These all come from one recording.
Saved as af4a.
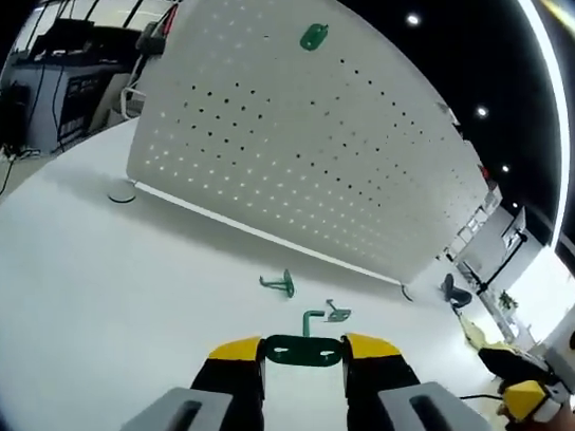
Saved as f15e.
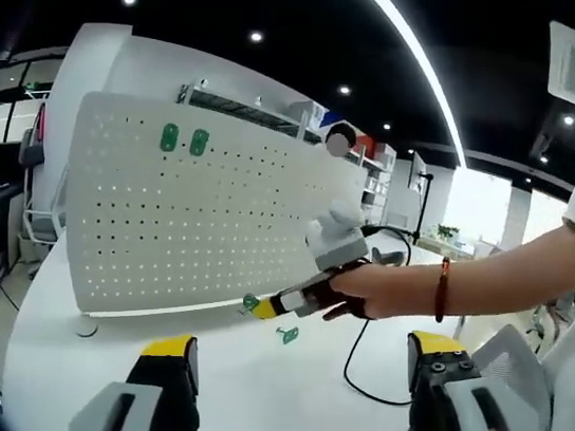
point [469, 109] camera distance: 240.6 cm
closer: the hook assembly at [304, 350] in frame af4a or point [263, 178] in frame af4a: the hook assembly at [304, 350] in frame af4a
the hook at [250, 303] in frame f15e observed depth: 30.1 cm
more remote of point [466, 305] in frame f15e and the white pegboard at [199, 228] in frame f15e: the white pegboard at [199, 228] in frame f15e
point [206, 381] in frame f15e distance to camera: 23.5 cm
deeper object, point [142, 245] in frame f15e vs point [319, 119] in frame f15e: point [319, 119] in frame f15e
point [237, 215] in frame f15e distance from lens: 41.6 cm
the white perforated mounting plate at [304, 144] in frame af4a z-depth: 31.4 cm
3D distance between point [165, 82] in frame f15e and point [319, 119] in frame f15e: 218.0 cm
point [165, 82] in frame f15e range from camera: 205.1 cm
